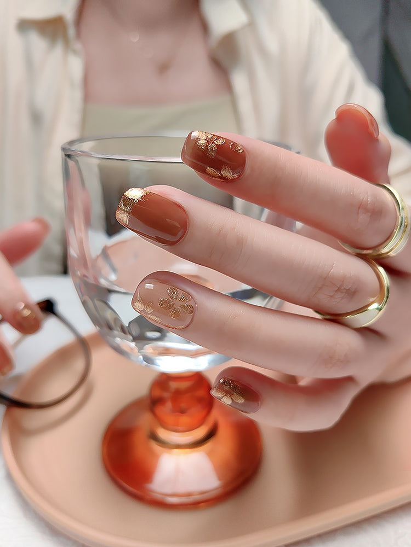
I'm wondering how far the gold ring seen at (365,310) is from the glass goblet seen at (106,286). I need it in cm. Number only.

7.3

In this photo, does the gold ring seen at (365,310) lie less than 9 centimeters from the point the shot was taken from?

No.

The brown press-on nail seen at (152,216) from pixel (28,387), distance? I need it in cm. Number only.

11.6

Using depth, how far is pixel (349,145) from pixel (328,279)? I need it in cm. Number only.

4.6

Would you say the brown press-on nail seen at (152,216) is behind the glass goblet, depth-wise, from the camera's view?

No.

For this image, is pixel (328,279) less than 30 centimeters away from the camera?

Yes.

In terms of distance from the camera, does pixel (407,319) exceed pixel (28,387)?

No.

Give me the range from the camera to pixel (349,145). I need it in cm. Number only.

16.7

